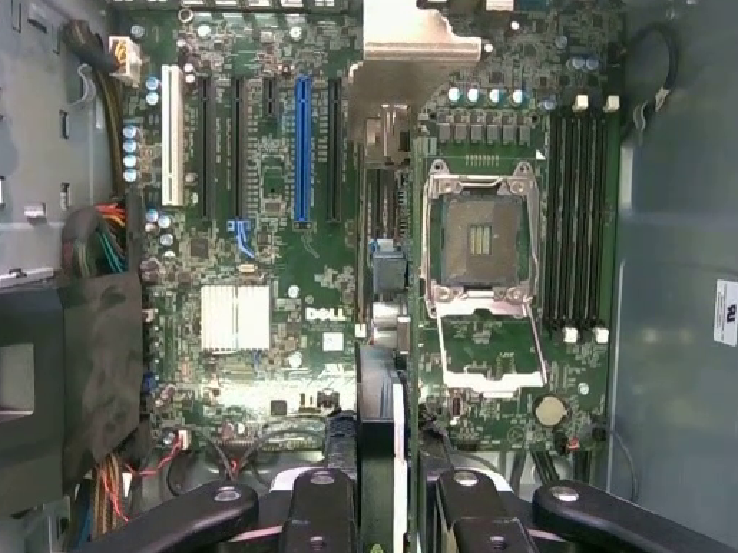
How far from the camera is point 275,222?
0.36 m

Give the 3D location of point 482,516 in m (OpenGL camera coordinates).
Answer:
(0.018, -0.039, -0.093)

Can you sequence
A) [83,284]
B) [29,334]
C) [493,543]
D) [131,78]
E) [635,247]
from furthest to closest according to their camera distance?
[635,247]
[131,78]
[83,284]
[29,334]
[493,543]

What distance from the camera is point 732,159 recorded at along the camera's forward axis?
26.2 centimetres

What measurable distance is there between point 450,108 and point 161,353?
0.25 meters

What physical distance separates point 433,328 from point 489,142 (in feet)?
0.41

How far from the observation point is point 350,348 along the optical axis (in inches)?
14.75

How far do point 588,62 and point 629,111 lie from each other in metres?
0.04

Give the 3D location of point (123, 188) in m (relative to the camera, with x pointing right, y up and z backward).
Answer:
(-0.156, 0.056, -0.352)

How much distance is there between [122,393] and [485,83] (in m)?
0.29

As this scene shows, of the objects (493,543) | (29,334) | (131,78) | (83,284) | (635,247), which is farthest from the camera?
(635,247)

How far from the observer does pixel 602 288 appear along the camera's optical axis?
377mm

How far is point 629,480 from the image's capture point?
35.9 centimetres

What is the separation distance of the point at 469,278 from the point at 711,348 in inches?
5.59

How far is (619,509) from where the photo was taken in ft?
0.31

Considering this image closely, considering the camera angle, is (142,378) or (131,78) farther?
(142,378)

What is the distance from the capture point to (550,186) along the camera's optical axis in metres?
0.37

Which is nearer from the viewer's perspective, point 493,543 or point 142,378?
point 493,543

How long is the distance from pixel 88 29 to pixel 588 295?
0.34 metres

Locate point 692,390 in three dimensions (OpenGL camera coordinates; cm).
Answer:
(16.6, -5.8, -29.2)

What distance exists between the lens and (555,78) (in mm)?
363

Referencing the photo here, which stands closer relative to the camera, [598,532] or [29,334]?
[598,532]

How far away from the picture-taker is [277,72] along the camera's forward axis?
0.35 m
